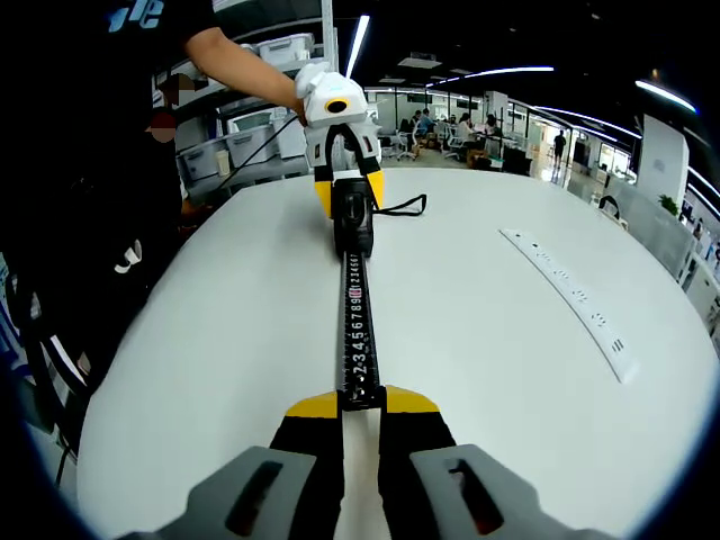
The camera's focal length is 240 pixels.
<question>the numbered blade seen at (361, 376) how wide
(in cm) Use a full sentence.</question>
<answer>Width-wise, the numbered blade seen at (361, 376) comes in at 2.0 centimetres.</answer>
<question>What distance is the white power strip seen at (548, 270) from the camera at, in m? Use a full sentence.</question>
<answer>The white power strip seen at (548, 270) is at a depth of 0.244 metres.</answer>
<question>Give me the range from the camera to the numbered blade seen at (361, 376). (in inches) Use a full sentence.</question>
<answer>The depth of the numbered blade seen at (361, 376) is 5.1 inches.</answer>
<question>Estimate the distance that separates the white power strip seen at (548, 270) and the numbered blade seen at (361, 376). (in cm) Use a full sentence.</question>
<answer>The segment joining the white power strip seen at (548, 270) and the numbered blade seen at (361, 376) has a length of 27.8 centimetres.</answer>
